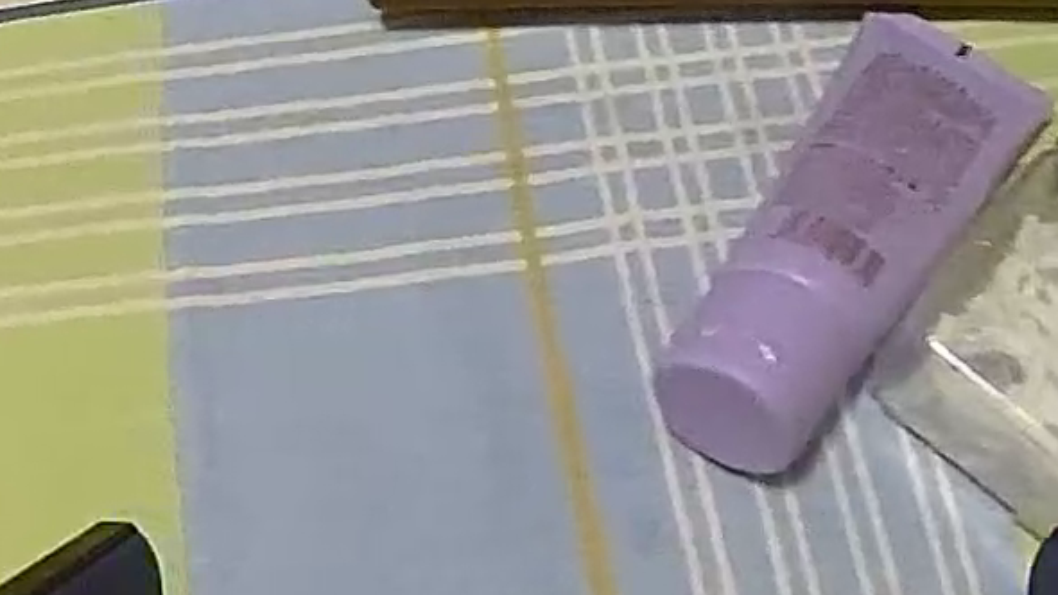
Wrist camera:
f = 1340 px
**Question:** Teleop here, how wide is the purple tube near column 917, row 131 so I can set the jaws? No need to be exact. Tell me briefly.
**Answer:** Close to 3 cm.

